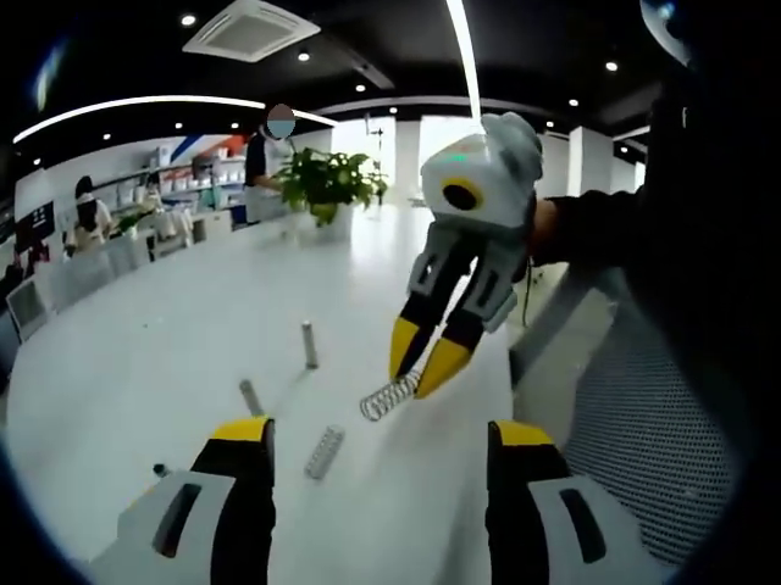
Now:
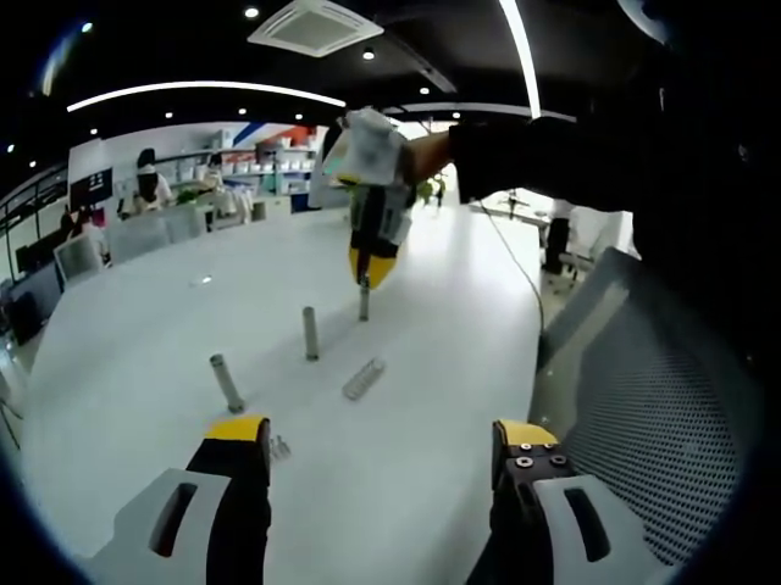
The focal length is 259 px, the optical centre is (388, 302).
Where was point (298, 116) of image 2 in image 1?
[234, 125]
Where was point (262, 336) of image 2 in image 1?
[206, 401]
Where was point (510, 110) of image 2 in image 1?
[448, 101]
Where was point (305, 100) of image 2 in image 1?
[241, 108]
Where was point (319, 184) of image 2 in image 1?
[253, 195]
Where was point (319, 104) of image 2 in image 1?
[254, 111]
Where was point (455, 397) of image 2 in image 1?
[428, 451]
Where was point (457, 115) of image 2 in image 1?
[393, 110]
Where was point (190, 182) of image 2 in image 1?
[131, 205]
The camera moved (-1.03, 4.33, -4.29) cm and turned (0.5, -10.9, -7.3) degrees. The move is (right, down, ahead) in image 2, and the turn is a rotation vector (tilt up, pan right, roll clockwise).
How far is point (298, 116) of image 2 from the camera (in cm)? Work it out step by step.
In image 1: (234, 125)
Lens distortion: too large to triangulate
Depth: about 387.2 cm
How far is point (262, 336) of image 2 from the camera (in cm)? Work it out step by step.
In image 1: (206, 401)
Lens distortion: too large to triangulate
Depth: about 28.9 cm
